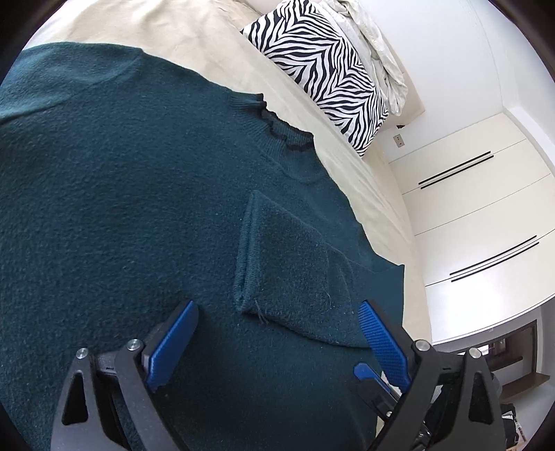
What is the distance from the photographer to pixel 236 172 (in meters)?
0.171

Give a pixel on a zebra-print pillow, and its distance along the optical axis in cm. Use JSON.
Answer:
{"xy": [319, 69], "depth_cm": 46.9}

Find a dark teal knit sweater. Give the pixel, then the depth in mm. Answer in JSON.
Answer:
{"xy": [121, 207], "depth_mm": 91}

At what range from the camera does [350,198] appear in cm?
39.7

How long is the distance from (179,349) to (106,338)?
3.9 centimetres

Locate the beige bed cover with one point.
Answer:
(180, 31)

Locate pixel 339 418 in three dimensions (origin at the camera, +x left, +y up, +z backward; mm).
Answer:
(-64, -184, -156)

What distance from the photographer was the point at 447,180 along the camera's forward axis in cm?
154.1

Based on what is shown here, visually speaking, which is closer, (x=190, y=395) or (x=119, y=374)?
(x=119, y=374)

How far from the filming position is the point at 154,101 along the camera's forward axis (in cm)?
12.1

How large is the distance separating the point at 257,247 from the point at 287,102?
0.319 metres

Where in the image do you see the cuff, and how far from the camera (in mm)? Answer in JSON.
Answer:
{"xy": [248, 277], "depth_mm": 142}

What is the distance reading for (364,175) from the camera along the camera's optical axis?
57.6 cm

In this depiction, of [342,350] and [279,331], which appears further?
[342,350]

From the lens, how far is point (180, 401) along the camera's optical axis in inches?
3.23

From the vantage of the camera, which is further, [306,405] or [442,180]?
[442,180]

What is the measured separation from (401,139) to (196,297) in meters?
2.473

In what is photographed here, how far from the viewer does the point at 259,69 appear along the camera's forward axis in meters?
0.311

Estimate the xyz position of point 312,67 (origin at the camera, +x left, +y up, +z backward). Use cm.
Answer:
(-10.0, 50.3, -46.1)

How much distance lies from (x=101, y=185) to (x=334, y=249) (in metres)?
0.235

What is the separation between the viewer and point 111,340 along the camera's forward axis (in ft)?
0.232
